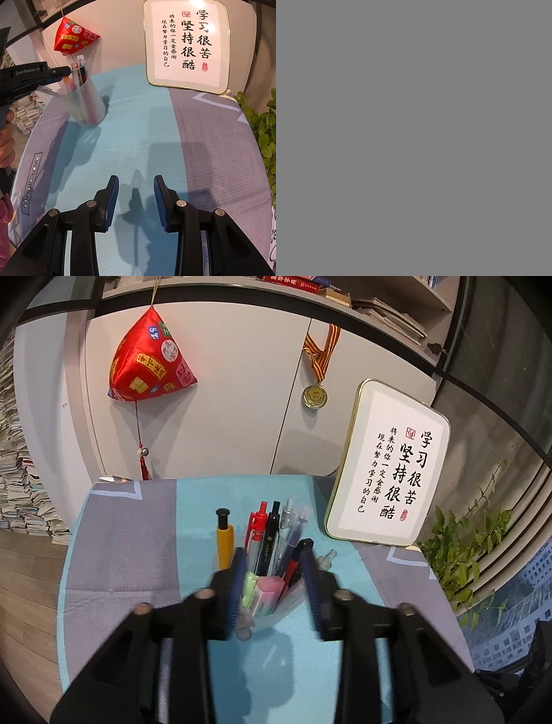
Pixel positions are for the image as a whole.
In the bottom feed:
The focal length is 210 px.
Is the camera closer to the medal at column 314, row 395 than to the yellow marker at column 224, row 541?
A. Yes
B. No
B
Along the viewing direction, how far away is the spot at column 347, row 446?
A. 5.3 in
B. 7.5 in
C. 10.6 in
C
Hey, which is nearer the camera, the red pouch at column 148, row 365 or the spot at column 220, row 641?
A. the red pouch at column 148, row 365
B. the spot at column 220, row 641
B
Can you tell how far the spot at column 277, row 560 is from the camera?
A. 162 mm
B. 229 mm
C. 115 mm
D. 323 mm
A
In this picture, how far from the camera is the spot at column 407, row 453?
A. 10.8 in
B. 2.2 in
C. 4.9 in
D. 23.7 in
A
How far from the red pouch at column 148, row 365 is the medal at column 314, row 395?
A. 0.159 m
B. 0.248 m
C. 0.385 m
C
